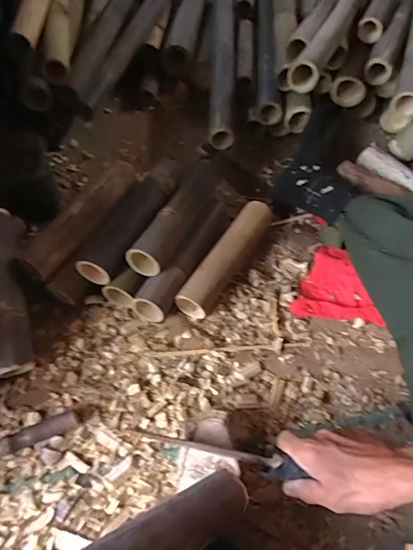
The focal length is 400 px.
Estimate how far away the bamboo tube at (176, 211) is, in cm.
69.3
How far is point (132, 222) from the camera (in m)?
0.659
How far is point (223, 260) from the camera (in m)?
0.678
